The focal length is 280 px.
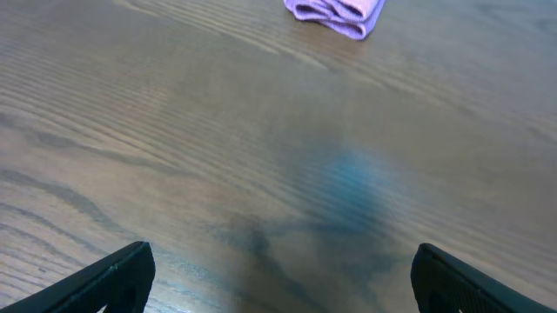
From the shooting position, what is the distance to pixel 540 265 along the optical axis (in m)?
0.24

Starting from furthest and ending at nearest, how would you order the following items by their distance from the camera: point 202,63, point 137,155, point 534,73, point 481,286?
point 534,73 > point 202,63 > point 137,155 > point 481,286

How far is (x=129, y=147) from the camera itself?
0.26 meters

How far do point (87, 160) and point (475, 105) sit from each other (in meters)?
0.41

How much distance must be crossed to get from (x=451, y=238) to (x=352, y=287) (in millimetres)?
103

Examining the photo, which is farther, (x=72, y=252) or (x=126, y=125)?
(x=126, y=125)

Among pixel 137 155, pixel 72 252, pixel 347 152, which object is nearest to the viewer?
pixel 72 252

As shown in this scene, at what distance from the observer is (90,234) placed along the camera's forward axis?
21.7 centimetres

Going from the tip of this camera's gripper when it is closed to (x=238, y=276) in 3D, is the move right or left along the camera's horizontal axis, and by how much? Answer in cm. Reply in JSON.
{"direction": "left", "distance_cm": 3.1}

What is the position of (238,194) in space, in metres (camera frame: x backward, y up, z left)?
(-0.246, -0.032, 0.036)

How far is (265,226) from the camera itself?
23.4 cm

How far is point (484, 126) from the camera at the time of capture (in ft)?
1.03

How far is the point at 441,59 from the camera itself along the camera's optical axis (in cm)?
36.5

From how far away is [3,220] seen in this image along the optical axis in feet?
0.71

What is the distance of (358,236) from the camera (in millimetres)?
238

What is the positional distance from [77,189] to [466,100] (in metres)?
0.41

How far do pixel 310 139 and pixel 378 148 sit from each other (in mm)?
69

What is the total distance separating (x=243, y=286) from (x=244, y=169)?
98 mm

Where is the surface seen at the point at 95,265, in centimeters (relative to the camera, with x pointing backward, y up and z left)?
(-7.4, -2.9, 4.9)

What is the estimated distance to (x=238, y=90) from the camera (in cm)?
30.2

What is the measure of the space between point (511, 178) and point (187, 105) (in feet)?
1.11

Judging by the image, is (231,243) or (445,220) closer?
(231,243)

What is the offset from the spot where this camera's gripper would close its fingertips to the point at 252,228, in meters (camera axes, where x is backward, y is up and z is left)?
(-0.137, -0.025, 0.022)

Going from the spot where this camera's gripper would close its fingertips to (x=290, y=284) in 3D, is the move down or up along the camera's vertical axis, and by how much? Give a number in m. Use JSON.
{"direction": "down", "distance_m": 0.064}

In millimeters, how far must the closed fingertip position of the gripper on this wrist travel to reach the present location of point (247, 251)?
137

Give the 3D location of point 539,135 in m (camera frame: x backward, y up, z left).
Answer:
(-0.318, 0.025, -0.294)

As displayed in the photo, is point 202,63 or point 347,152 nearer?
point 347,152
